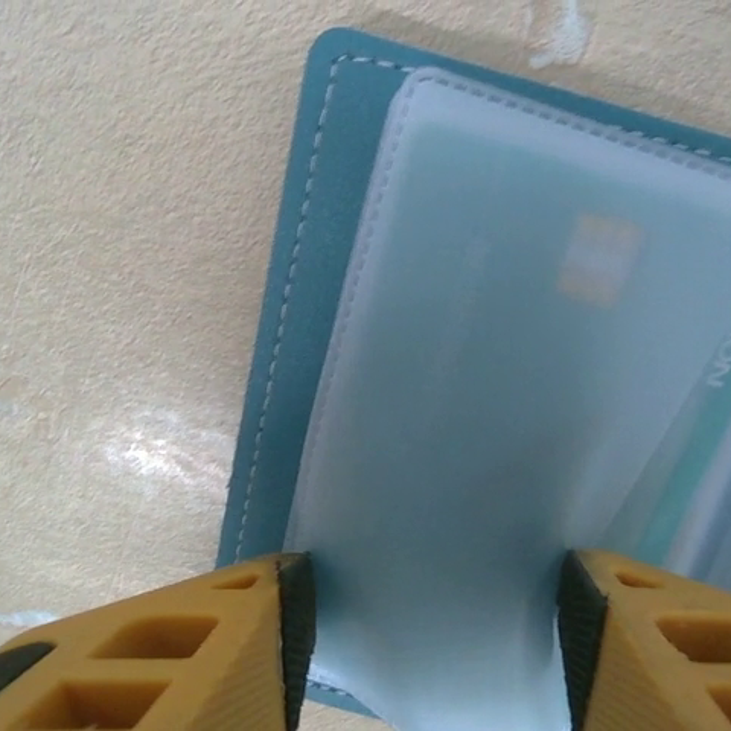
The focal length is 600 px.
Prompt: To end up at the card holder at [297, 305], should the credit card at [620, 352] be nudged left or right?
Response: Left.

Prompt: If the goal is to close the gap to the credit card at [620, 352], should the gripper travel up or down in the image?
Response: Up.

